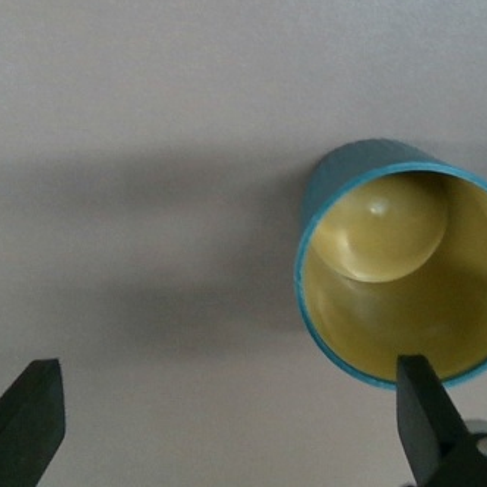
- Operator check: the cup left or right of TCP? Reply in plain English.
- Relative to the end effector, the cup falls on the right.
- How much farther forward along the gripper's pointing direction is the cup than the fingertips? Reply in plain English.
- The forward distance from the fingertips along the approach axis to the cup is 0.117m.
